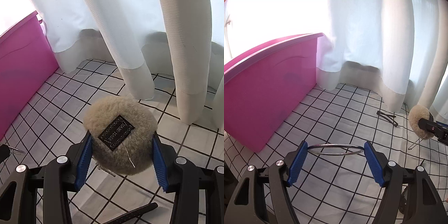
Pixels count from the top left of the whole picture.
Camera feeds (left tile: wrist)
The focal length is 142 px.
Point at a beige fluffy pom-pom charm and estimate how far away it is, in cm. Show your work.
Location: (120, 134)
Edges: (89, 130), (151, 139)
Apparent size = sqrt((151 - 89)^2 + (139 - 130)^2) = 63 px
Actual size ≈ 4.9 cm
Depth = focal length * actual size / apparent size = 142 * 4.9 / 63 = 11.0 cm
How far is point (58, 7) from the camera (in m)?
0.237
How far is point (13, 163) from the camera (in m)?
0.217
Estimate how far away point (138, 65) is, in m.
0.192
